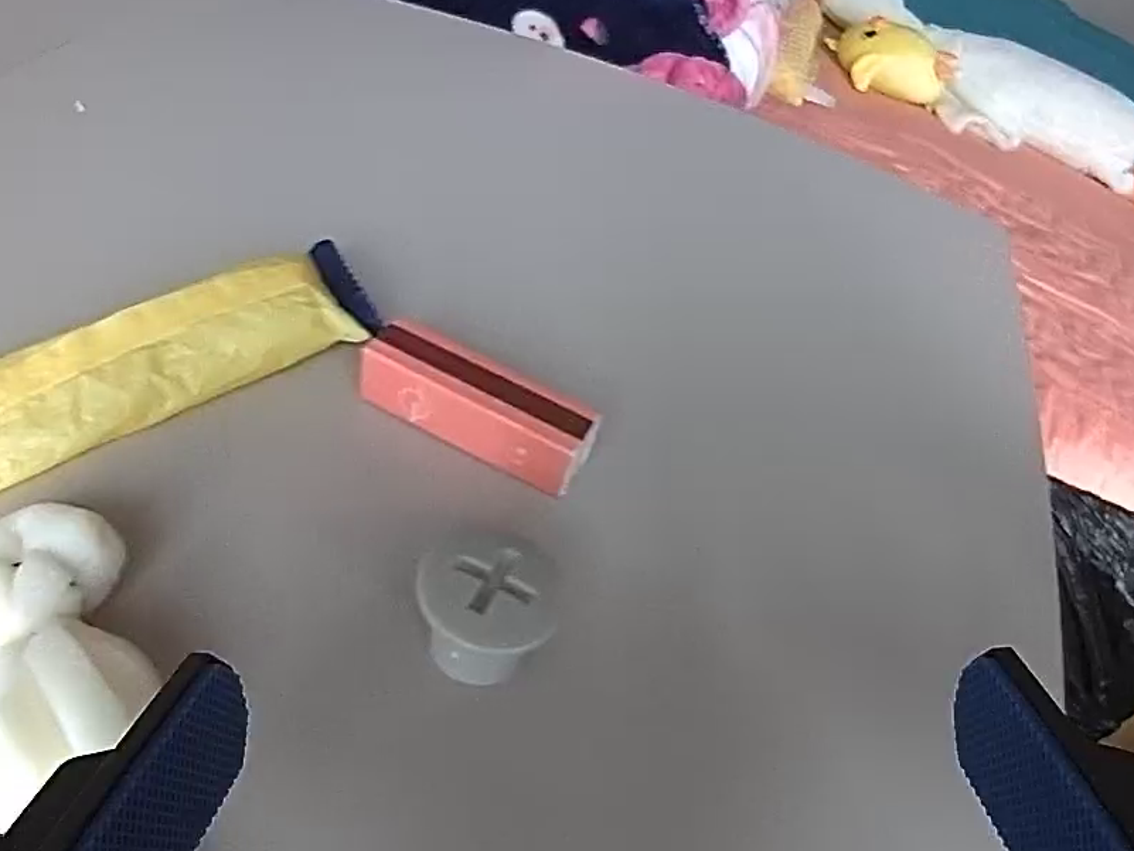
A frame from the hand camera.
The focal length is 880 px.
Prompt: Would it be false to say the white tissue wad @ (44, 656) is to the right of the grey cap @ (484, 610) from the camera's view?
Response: Yes

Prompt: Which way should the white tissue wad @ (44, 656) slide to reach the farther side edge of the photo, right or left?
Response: Right

